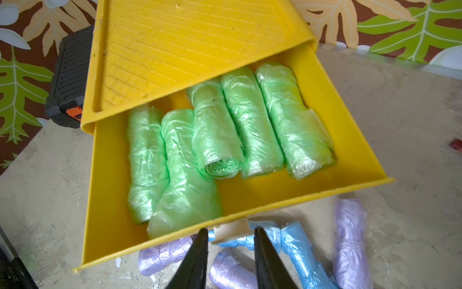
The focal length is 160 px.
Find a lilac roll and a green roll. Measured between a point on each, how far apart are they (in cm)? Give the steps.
Lilac roll: at (352, 275), depth ≈ 21.1 cm
Green roll: at (304, 137), depth ≈ 12.3 cm
Offset across the image ≈ 19.4 cm
Depth offset = 21.1 - 12.3 = 8.8 cm
Total distance = √(offset across the image² + depth offset²) = √(19.4² + 8.8²) = 21.3 cm
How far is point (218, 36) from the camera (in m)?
0.134
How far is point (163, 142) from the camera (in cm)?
15.9
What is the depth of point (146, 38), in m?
0.152
